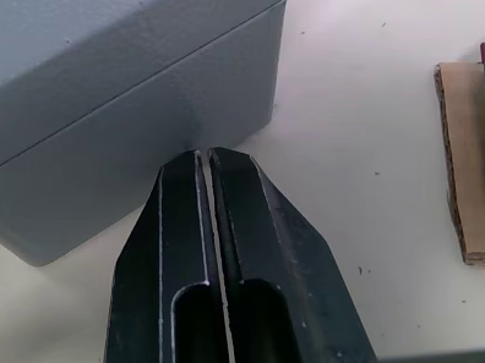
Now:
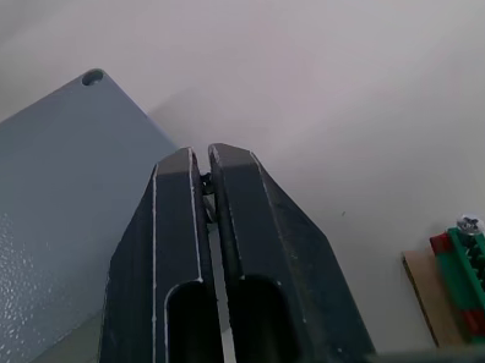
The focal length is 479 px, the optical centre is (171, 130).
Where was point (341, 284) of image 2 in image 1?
on the gripper
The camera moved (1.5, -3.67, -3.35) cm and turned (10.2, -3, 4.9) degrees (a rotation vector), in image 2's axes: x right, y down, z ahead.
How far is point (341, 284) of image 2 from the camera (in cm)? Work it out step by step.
Same point in image 1: it moves with the camera, so can't triangulate
Depth by eye ≈ 6.4 cm
